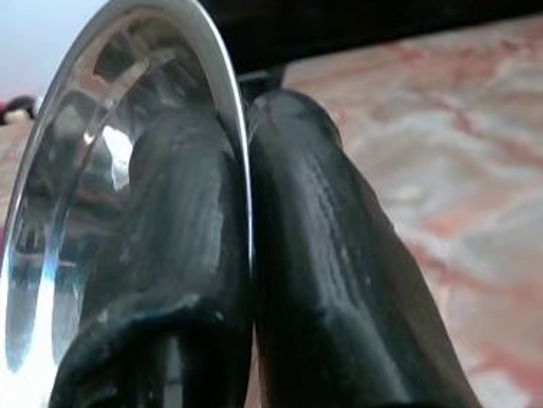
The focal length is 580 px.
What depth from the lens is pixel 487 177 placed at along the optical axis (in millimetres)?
460

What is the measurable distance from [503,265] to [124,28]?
287mm

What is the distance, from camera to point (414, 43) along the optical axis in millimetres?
881

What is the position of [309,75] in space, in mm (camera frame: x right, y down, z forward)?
(53, -188, 839)

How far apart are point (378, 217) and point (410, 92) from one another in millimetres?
641

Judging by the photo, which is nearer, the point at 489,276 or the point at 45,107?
the point at 45,107

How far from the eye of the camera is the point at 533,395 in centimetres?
27.5

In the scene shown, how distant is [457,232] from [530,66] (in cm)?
37.0

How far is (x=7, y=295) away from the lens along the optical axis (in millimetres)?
196

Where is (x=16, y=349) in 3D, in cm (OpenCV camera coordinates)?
(-8.8, 5.0, 19.3)

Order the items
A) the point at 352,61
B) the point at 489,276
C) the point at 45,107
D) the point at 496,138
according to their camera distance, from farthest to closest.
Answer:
the point at 352,61 > the point at 496,138 > the point at 489,276 > the point at 45,107

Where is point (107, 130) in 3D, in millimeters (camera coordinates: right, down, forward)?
(-54, -24, 184)

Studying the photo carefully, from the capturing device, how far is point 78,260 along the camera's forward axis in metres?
0.200

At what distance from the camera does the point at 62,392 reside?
2.59 inches

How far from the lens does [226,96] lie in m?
0.094

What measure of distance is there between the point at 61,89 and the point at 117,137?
0.93 inches

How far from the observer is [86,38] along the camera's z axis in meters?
0.159

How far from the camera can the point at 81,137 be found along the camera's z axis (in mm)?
188

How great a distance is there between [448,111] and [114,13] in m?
0.509

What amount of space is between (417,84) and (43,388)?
2.003 ft

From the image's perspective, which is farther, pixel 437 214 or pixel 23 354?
pixel 437 214

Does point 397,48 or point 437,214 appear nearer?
point 437,214

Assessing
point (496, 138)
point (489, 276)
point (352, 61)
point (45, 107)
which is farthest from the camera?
point (352, 61)
